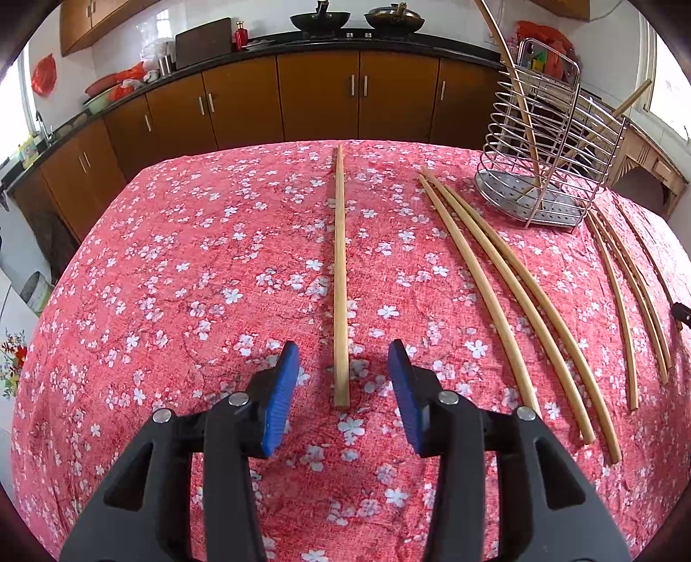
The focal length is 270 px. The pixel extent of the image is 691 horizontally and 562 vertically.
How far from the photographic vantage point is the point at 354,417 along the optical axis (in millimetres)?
109

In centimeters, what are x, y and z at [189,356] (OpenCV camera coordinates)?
(-8.6, 4.1, 12.5)

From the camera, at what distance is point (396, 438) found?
102 millimetres

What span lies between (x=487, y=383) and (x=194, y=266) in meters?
0.196

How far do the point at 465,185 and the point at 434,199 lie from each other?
0.057 metres

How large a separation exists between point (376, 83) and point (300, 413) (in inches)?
52.13

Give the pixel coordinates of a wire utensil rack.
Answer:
(549, 143)

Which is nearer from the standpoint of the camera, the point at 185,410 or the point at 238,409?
the point at 238,409

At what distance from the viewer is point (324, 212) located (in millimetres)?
200

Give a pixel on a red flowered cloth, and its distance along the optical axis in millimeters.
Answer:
(181,268), 165 millimeters

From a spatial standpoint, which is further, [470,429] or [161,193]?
[161,193]

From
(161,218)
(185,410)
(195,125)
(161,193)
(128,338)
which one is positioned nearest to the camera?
(185,410)

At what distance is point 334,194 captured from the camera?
0.708 ft

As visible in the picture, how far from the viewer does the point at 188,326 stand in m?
0.137

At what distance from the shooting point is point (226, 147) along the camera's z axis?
3.943 ft

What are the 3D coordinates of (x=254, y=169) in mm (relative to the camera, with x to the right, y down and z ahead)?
(-95, -117, 251)

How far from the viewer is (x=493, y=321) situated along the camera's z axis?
139 millimetres

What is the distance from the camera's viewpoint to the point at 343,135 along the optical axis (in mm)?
1208

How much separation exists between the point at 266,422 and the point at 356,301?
91 millimetres
